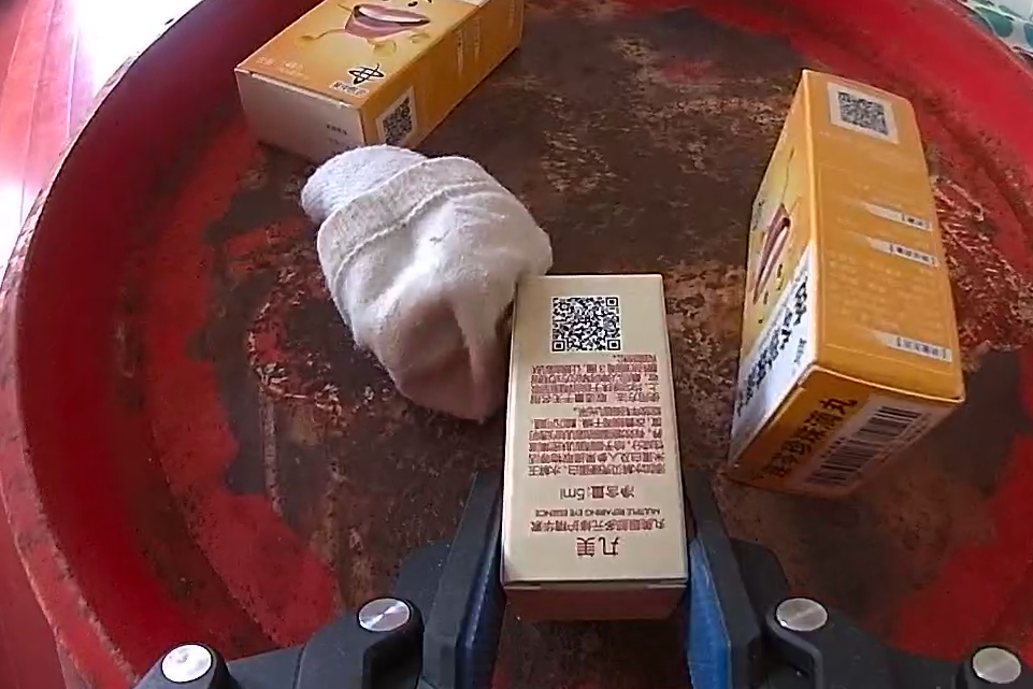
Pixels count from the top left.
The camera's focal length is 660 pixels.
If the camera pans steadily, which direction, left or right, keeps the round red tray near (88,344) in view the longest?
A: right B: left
B
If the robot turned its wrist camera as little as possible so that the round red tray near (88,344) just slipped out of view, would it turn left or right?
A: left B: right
B
